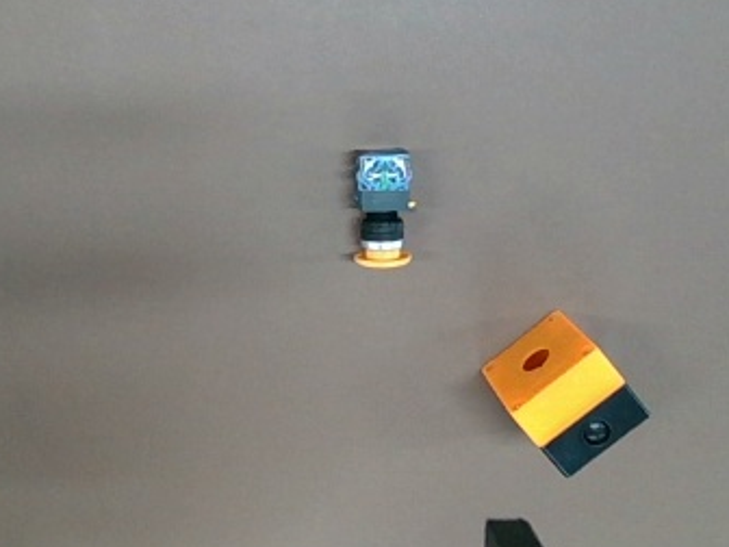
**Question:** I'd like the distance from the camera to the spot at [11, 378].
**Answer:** 58.1 centimeters

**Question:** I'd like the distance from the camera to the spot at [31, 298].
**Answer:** 56.5 centimeters

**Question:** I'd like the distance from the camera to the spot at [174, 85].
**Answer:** 53.5 centimeters

